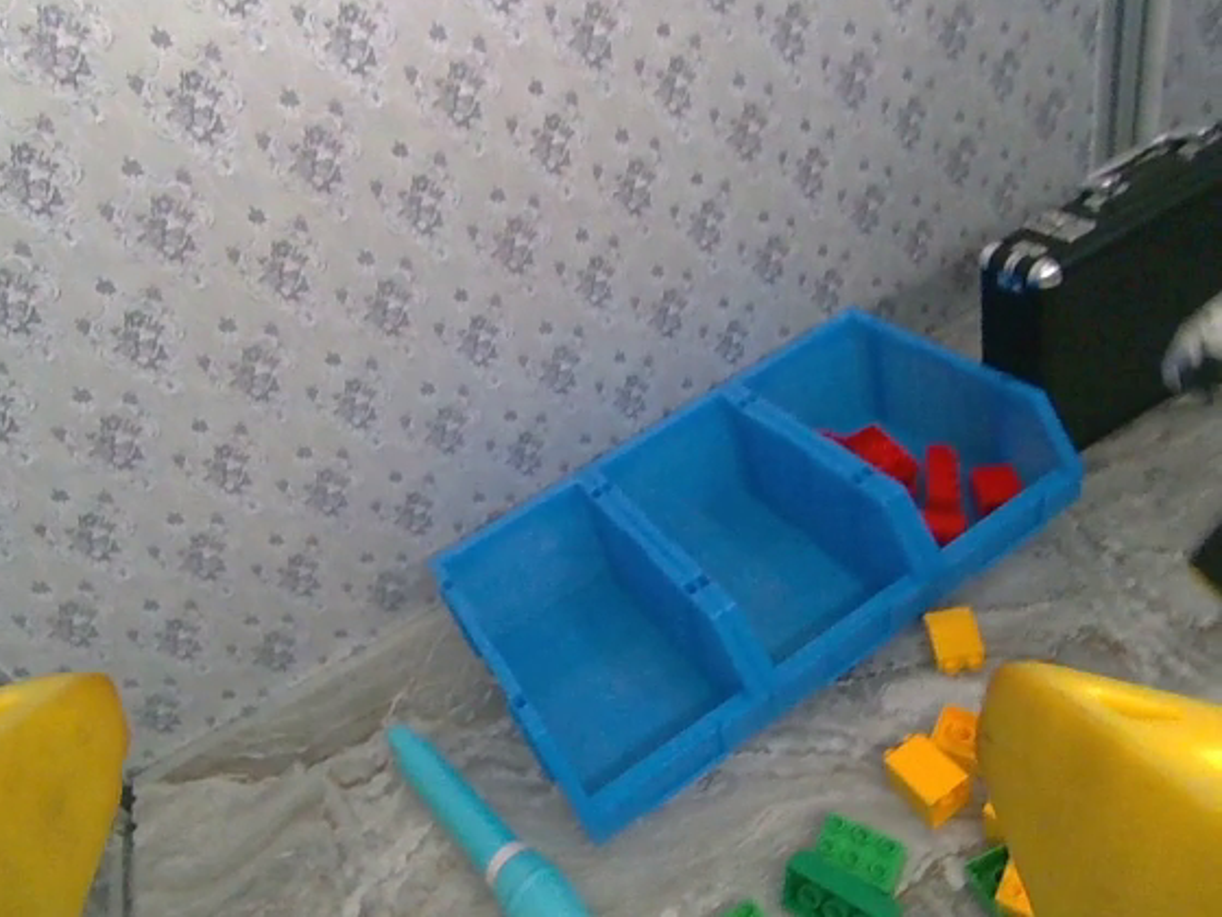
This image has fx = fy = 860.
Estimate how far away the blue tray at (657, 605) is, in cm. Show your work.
Actual span ≈ 45.7 cm
Opposite edges: (508, 705), (1028, 389)
Span in pixels = √((1028 − 508)² + (705 − 389)²) = 608 px
Depth = focal length × actual span ÷ span in pixels = 860 × 45.7 ÷ 608 = 64.6 cm
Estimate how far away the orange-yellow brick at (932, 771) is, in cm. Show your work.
Actual span ≈ 3.7 cm
Opposite edges: (906, 797), (949, 757)
Span in pixels = √((949 − 906)² + (797 − 757)²) = 59 px
Depth = focal length × actual span ÷ span in pixels = 860 × 3.7 ÷ 59 = 53.9 cm
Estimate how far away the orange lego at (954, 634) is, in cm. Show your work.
Actual span ≈ 4.1 cm
Opposite edges: (947, 609), (964, 668)
Span in pixels = √((964 − 947)² + (668 − 609)²) = 61 px
Depth = focal length × actual span ÷ span in pixels = 860 × 4.1 ÷ 61 = 57.8 cm
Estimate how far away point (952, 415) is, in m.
0.736
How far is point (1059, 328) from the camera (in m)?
0.625
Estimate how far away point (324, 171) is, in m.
0.627
